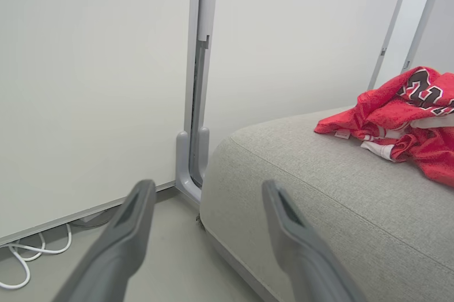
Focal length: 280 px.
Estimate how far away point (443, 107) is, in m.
0.401
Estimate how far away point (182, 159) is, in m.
0.860
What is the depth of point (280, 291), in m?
0.481
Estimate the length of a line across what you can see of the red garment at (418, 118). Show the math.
True size ≈ 15.1 cm
Endpoints: (401, 161), (437, 72)
Size in the image = √((437 − 401)² + (161 − 72)²) = 96 px
